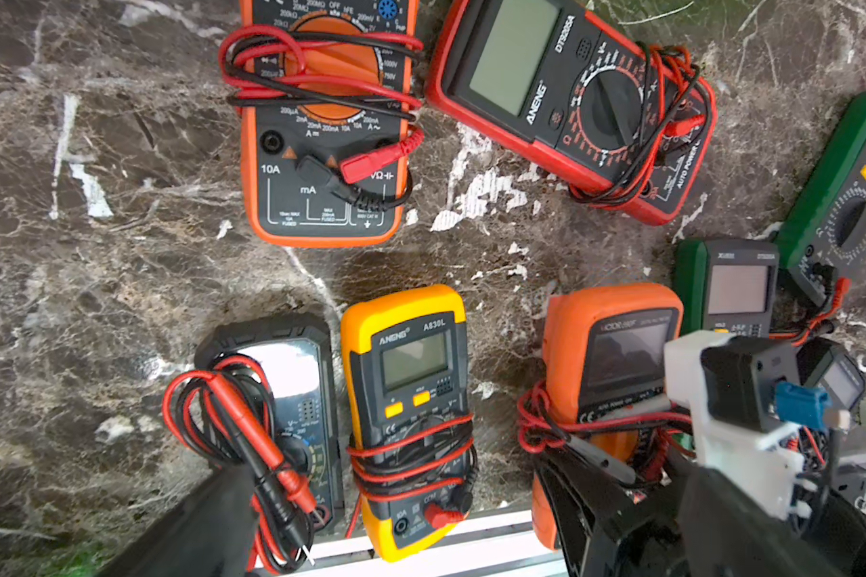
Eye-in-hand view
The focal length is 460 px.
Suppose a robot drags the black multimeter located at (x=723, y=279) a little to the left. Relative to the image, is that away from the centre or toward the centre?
toward the centre
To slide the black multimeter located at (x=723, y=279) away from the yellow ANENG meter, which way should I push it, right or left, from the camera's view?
right
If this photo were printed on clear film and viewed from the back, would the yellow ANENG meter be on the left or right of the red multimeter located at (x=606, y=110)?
right
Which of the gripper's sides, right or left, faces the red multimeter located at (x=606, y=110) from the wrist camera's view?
right
